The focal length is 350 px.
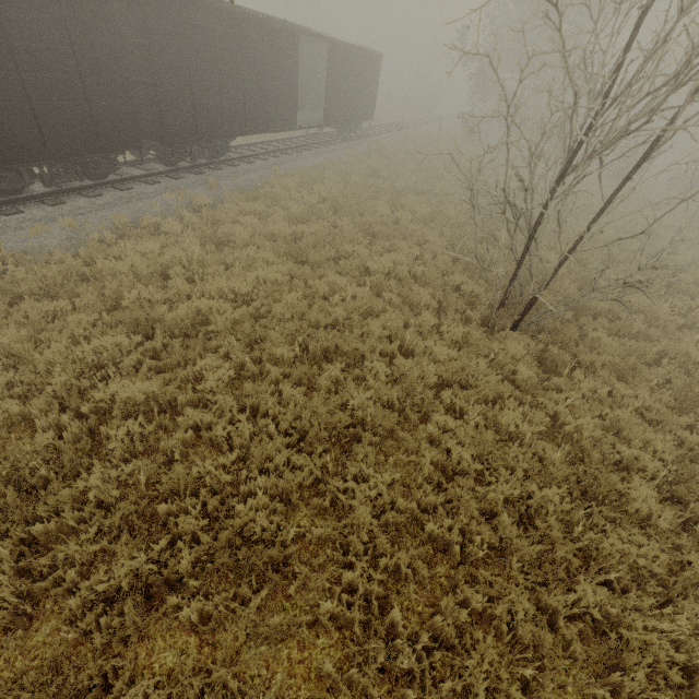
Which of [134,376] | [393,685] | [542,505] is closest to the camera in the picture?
[393,685]

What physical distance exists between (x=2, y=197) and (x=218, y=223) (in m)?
4.98

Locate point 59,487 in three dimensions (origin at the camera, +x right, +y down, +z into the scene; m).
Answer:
(-3.33, 1.59, 4.01)

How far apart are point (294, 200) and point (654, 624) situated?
14.0 meters

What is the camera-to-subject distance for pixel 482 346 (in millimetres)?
7637

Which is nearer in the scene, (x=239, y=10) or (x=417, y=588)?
(x=417, y=588)

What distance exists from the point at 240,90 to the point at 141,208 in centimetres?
649

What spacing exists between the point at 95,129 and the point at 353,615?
11950 millimetres

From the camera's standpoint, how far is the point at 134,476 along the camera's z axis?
13.9 feet

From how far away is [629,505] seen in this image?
461 centimetres

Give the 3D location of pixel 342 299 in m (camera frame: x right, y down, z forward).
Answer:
(-0.17, -1.18, 8.32)

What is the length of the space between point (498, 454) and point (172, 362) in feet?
17.9

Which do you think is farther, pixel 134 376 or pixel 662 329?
pixel 662 329

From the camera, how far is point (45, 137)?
26.7 feet

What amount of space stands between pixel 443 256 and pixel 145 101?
33.3 feet

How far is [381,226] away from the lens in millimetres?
11211

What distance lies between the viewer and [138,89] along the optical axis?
10.5 m

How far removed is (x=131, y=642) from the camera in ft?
10.8

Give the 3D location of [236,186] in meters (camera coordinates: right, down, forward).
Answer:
(-4.22, -6.10, 13.05)

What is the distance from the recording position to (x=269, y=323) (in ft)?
23.3

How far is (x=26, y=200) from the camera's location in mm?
8906

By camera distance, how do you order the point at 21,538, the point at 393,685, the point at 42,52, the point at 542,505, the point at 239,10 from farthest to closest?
1. the point at 239,10
2. the point at 42,52
3. the point at 542,505
4. the point at 21,538
5. the point at 393,685

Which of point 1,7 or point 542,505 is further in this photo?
point 1,7
